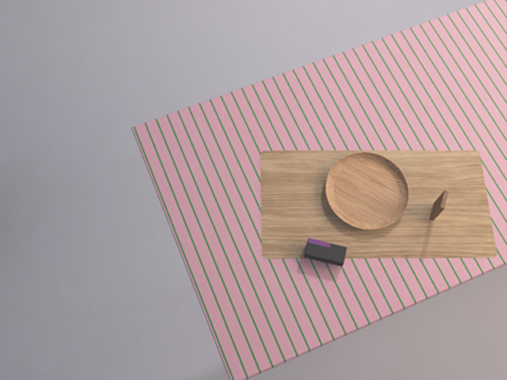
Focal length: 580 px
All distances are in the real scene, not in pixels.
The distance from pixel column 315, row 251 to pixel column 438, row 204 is 0.24 meters.
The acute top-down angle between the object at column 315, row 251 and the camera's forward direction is 78°.
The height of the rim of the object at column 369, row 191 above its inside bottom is 0.01 meters.
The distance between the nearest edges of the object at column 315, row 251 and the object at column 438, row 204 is 0.18 meters.
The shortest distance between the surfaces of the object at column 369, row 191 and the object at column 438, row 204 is 0.05 meters.
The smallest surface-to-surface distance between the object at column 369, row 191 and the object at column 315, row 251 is 0.05 meters.
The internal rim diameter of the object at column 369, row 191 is 0.16 meters.
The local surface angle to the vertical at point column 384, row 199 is 90°.
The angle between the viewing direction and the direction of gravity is 22°.
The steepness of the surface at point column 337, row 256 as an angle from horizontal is 0°.
